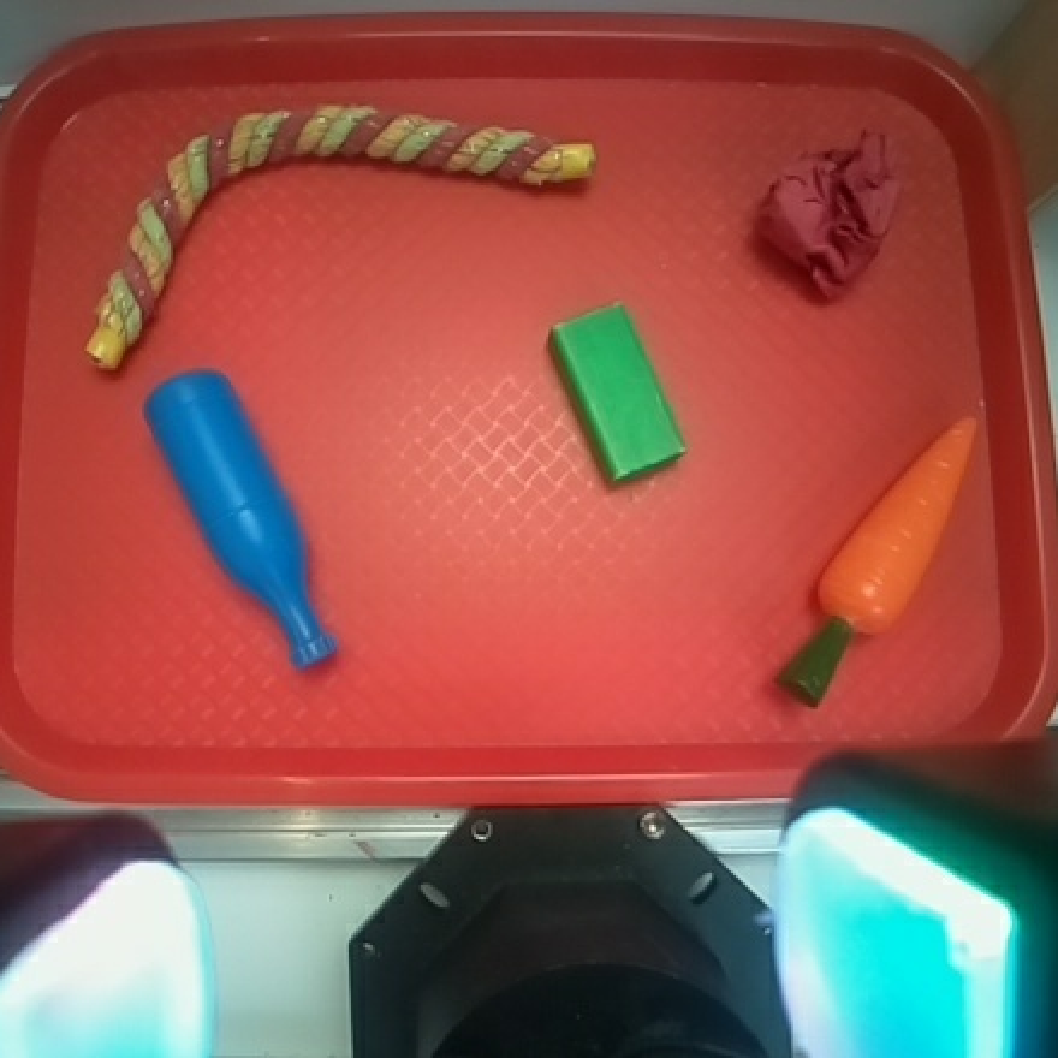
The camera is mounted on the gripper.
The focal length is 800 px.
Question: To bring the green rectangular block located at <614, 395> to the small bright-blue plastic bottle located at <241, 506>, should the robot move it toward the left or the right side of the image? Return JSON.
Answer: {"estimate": "left"}

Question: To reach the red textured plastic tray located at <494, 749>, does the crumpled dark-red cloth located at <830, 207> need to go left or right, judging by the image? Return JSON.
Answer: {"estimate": "left"}

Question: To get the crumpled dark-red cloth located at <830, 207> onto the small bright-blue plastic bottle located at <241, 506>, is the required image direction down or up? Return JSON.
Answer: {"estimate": "down"}

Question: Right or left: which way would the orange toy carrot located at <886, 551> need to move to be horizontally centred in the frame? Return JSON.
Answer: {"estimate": "left"}

